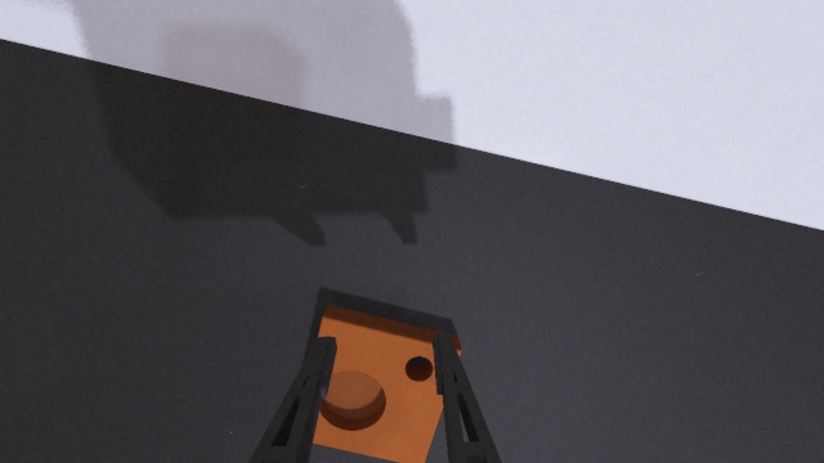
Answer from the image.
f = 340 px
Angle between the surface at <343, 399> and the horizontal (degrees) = 0°
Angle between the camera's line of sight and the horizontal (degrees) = 78°
